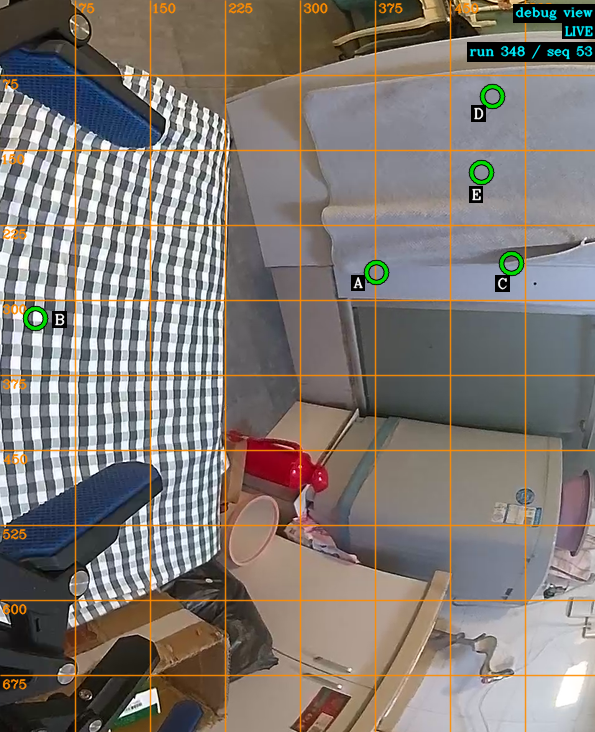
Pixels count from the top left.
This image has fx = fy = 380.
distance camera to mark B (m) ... 0.254
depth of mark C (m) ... 0.879
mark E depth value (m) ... 0.774
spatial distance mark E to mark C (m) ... 0.254
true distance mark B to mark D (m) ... 0.956
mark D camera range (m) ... 0.633
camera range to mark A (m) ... 1.159
